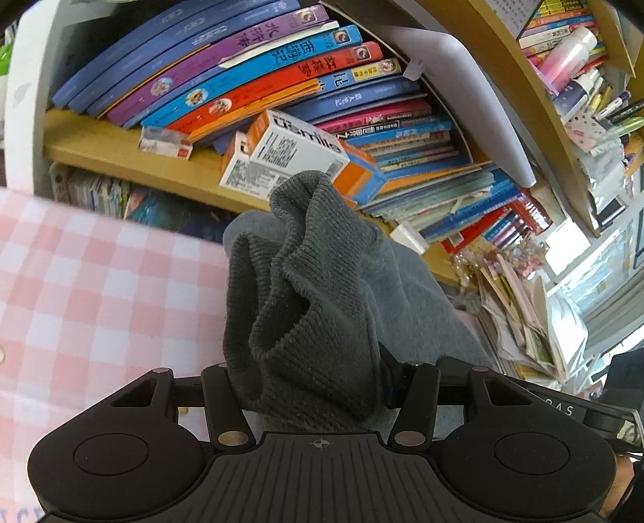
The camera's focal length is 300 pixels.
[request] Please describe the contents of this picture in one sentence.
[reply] A black gripper is positioned at a bunched grey cloth, with a pink and white checked fabric to the left and wooden shelves filled with books and assorted items behind.
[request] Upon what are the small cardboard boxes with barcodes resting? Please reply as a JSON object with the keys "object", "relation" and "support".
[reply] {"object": "small cardboard boxes with barcodes", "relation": "on", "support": "wooden shelf"}
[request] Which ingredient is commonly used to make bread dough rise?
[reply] Yeast
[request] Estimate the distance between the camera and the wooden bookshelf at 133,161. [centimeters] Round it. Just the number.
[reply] 22
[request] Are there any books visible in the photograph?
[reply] Yes, there are many books visible.
